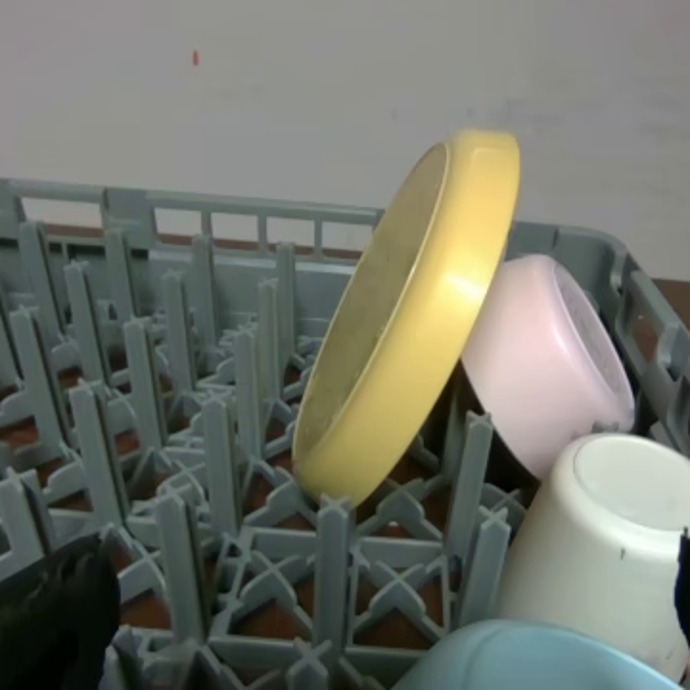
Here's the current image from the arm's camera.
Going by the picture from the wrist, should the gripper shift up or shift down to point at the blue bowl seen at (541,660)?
down
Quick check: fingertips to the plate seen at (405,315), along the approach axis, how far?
11.7cm
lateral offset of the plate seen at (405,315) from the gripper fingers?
0.5cm right
